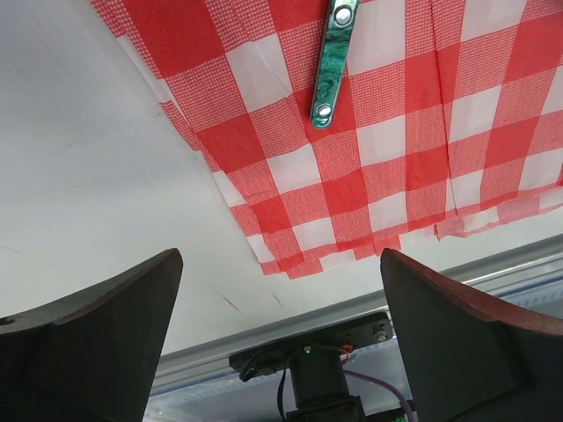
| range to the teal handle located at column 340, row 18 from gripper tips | 10.8 cm |
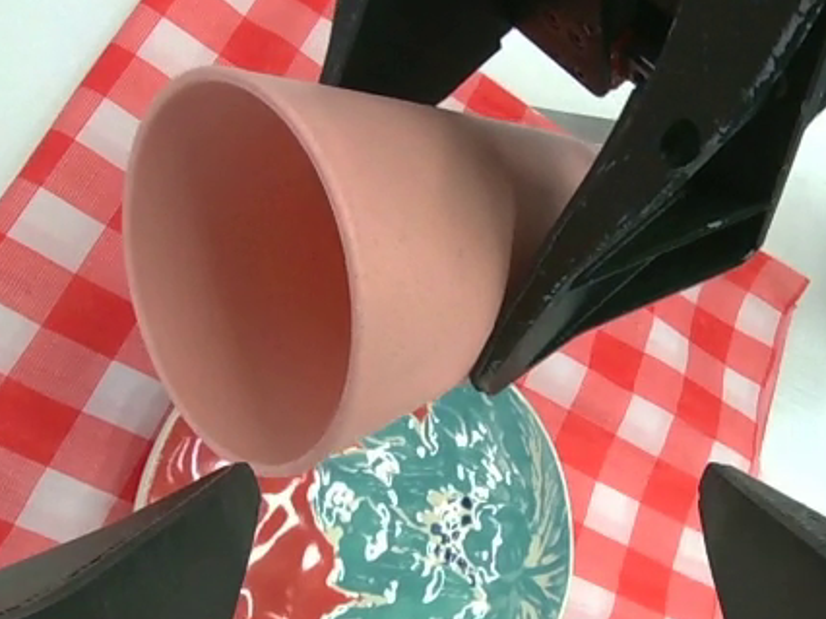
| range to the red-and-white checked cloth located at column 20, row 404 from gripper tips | 26.9 cm |
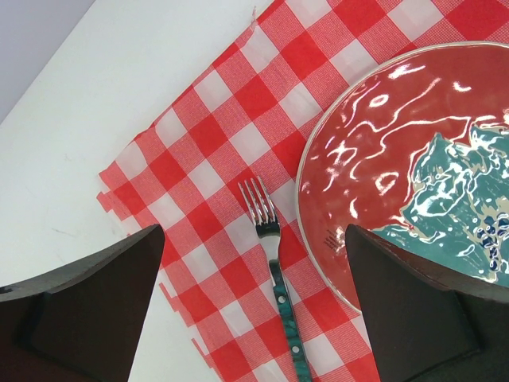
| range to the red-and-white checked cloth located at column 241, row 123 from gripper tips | 16.7 cm |
